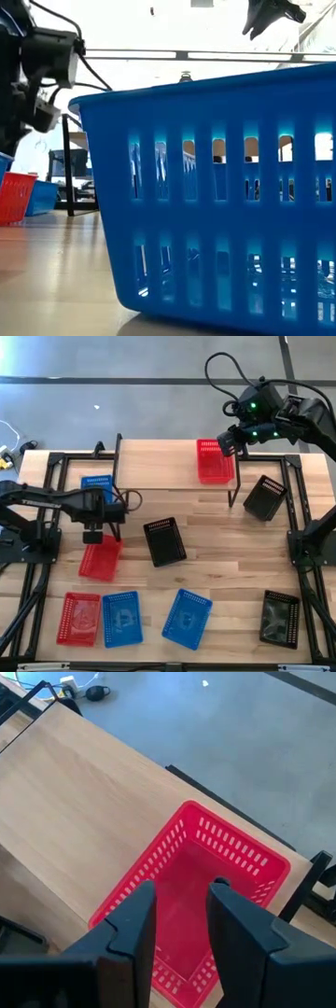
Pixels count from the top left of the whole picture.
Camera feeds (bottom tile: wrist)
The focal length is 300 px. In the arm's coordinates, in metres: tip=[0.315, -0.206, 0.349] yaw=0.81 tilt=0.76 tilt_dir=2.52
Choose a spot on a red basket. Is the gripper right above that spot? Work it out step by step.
Red basket: at (195, 896)
Going straight down, the gripper lands at: (189, 940)
Offset right in the image ≈ 0.008 m
Offset up in the image ≈ 0.044 m
Image right, in the arm's axes = (cos(yaw), sin(yaw)) = (cos(0.81), sin(0.81)) = (0.689, 0.724)
Image up, in the arm's axes = (-sin(yaw), cos(yaw)) = (-0.724, 0.689)
Move = offset right · image right + offset up · image up = 0.008 · (0.689, 0.724) + 0.044 · (-0.724, 0.689) = (-0.026, 0.036) m
Goal = tip + move = (0.315, -0.206) + (-0.026, 0.036) = (0.289, -0.170) m
Distance to move = √((-0.026)² + 0.036²) = 0.044 m
Lined up (within 0.02 m)? 0.044 ≥ 0.02, so no
